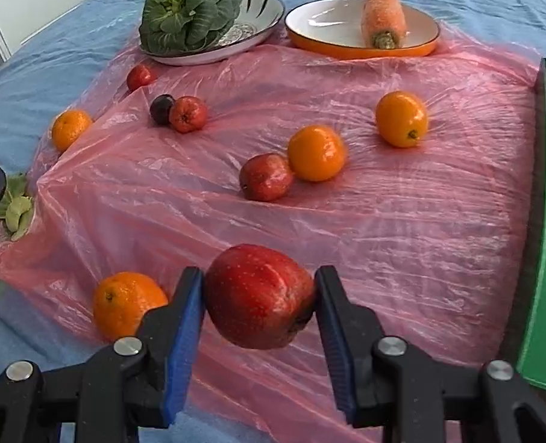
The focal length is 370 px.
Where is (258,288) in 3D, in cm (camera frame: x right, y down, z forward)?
(-0.4, 1.9, 10.6)

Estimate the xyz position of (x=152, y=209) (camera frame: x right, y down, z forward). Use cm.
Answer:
(-7.4, -0.7, 22.2)

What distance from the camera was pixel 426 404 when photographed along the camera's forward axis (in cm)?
6.3

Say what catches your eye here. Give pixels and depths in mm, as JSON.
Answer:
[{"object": "carrot", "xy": [381, 10], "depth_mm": 320}, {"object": "plastic sheet", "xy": [390, 234], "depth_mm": 205}]

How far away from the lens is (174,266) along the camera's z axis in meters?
0.209

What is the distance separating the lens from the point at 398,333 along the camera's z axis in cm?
16.9

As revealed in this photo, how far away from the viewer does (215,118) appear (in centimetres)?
30.4

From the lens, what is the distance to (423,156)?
23.8cm

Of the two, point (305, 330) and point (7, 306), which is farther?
point (7, 306)

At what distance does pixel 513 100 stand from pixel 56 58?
1.997ft

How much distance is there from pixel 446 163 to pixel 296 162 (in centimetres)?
10.3

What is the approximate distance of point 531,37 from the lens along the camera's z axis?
13.44 inches

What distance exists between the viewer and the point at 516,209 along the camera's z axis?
202mm

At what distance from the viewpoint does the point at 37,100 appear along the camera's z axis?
0.396 metres

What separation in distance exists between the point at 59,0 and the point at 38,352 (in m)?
1.293

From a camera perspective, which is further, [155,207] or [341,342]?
[155,207]

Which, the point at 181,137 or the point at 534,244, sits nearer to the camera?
the point at 534,244

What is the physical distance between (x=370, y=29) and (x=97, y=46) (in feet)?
1.262
